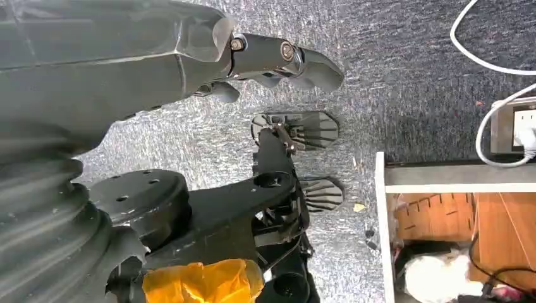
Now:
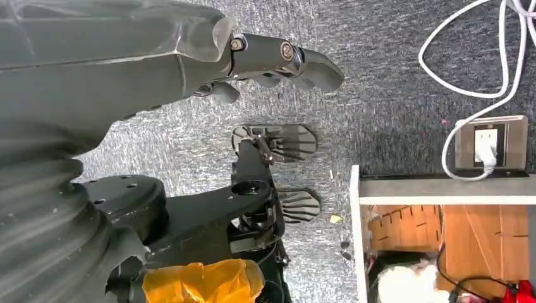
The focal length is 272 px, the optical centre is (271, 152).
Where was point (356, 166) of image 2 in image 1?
[380, 154]
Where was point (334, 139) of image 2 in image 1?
[357, 125]
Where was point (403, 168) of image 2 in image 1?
[432, 154]
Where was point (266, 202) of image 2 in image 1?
[290, 195]
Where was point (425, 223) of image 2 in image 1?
[456, 211]
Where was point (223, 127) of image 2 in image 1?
[242, 117]
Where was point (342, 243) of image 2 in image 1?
[367, 232]
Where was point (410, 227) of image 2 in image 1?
[439, 216]
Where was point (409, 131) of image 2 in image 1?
[438, 115]
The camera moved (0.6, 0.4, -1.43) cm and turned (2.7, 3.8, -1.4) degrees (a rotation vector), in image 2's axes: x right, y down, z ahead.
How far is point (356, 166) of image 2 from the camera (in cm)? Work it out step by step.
In image 1: (380, 154)
Lens distortion: small
Without the rotation = (380, 154) rotated by (-2.7, -3.8, 1.4) degrees = (360, 169)
Disparity in x = 360 - 356 = 4 px, too small to triangulate
Estimated depth ≈ 67.0 cm
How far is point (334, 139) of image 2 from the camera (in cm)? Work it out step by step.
In image 1: (357, 125)
Lens distortion: small
Without the rotation = (357, 125) rotated by (-2.7, -3.8, 1.4) degrees = (338, 140)
Disparity in x = 338 - 334 = 4 px, too small to triangulate
Estimated depth ≈ 67.8 cm
